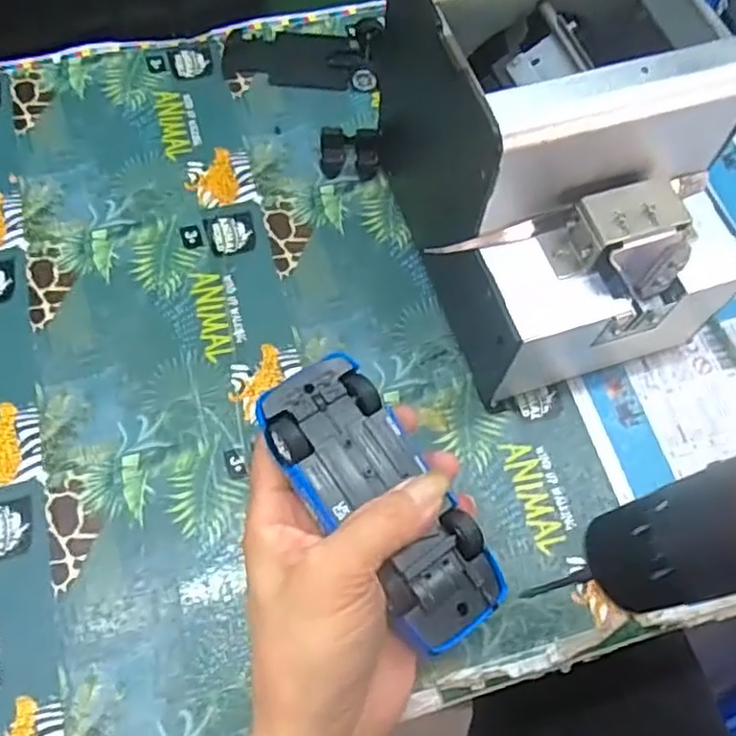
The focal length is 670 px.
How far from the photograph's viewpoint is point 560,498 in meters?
0.345

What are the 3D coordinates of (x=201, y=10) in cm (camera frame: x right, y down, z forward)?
(-12.5, -27.0, 50.3)

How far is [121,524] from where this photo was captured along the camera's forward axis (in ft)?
1.091

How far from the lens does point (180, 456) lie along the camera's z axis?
34.7cm

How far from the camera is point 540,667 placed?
30.8cm

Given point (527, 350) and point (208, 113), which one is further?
point (208, 113)

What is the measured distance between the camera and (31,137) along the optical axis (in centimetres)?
42.9

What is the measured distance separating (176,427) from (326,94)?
0.248 meters

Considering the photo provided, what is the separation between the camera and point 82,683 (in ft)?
0.994

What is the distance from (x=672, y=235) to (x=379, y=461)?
0.163 m

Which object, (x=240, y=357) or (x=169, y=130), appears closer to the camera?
(x=240, y=357)

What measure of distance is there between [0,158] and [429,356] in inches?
11.75

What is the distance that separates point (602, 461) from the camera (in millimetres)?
354

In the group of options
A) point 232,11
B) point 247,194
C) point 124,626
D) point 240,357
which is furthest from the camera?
point 232,11

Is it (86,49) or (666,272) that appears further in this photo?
(86,49)

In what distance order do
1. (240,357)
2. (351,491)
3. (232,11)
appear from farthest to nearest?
(232,11) > (240,357) > (351,491)

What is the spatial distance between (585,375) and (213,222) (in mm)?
237

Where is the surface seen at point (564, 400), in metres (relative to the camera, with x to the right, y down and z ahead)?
(0.109, 0.018, 0.369)

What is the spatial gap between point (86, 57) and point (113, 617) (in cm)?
36.5

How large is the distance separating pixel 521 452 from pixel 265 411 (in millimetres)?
146

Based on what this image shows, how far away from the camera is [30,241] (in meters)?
0.397

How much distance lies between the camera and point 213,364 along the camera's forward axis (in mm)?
369

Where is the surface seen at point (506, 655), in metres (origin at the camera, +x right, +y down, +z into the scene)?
(0.065, 0.134, 0.313)
